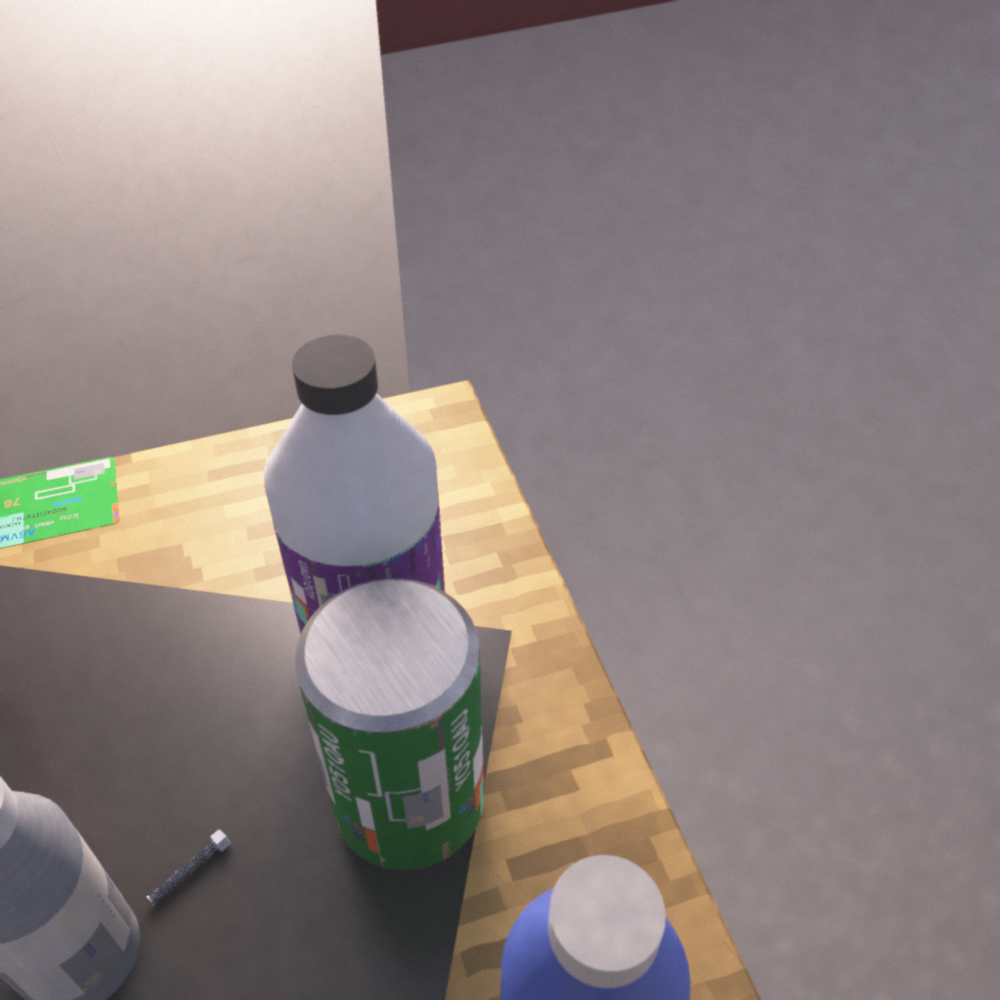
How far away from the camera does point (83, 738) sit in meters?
0.477

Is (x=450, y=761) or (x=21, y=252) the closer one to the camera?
(x=450, y=761)

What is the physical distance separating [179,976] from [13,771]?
0.424 ft

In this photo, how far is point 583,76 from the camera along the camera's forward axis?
2.952 m

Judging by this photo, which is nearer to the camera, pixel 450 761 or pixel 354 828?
pixel 450 761

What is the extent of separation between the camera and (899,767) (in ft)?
4.850

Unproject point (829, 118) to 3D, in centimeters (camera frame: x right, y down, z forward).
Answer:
(89.2, -103.3, 278.1)

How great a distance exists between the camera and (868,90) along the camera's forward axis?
9.483 ft

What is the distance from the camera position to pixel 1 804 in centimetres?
31.9

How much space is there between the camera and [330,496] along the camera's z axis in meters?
0.386

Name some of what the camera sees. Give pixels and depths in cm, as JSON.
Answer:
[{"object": "bolt", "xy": [191, 865], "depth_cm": 43.0}]

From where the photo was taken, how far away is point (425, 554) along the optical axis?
16.68 inches

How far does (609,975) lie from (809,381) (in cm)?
191.8

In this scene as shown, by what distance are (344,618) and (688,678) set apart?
1277mm

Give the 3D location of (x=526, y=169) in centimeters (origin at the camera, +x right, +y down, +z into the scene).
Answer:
(6.7, -83.8, 260.4)

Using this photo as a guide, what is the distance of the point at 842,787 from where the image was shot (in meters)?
1.458

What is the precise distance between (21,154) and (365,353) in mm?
466

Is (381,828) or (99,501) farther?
(99,501)
